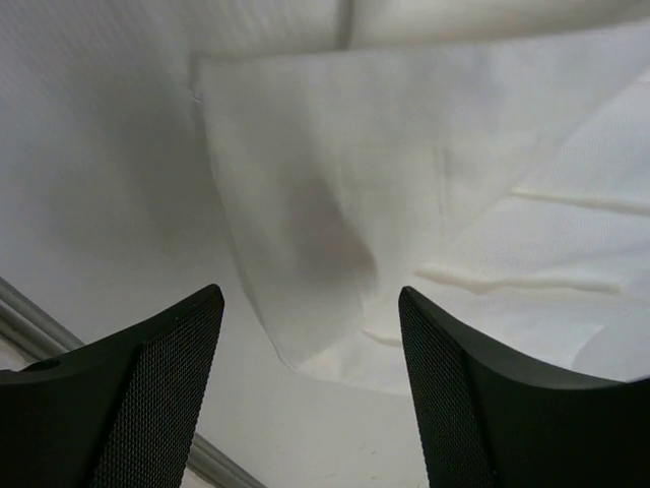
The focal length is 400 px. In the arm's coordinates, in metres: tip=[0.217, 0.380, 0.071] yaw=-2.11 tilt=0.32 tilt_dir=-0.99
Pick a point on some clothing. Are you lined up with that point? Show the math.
Clothing: pixel (336, 182)
Where the gripper would land: (296, 218)
Offset right in the picture ≈ 0.019 m
Offset up in the picture ≈ 0.018 m
Picture right, in the arm's axes = (cos(yaw), sin(yaw)) = (cos(-2.11), sin(-2.11)) = (-0.513, -0.858)
Picture up, in the arm's axes = (-sin(yaw), cos(yaw)) = (0.858, -0.513)
Move = offset right · picture right + offset up · picture up = 0.019 · (-0.513, -0.858) + 0.018 · (0.858, -0.513) = (0.006, -0.026) m
Target = tip + move = (0.217, 0.380) + (0.006, -0.026) = (0.223, 0.354) m
Length of the move = √(0.006² + (-0.026)²) = 0.027 m
Lined up (within 0.02 m)? 0.027 ≥ 0.02, so no
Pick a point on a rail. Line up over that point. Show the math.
Rail: pixel (30, 328)
Where the gripper would land: (296, 218)
Offset right in the picture ≈ -0.148 m
Offset up in the picture ≈ -0.061 m
Picture right, in the arm's axes = (cos(yaw), sin(yaw)) = (cos(-2.11), sin(-2.11)) = (-0.513, -0.858)
Picture up, in the arm's axes = (-sin(yaw), cos(yaw)) = (0.858, -0.513)
Move = offset right · picture right + offset up · picture up = -0.148 · (-0.513, -0.858) + (-0.061) · (0.858, -0.513) = (0.024, 0.158) m
Target = tip + move = (0.217, 0.380) + (0.024, 0.158) = (0.241, 0.538) m
Length of the move = √(0.024² + 0.158²) = 0.160 m
Lined up already (within 0.02 m)? 0.160 ≥ 0.02, so no
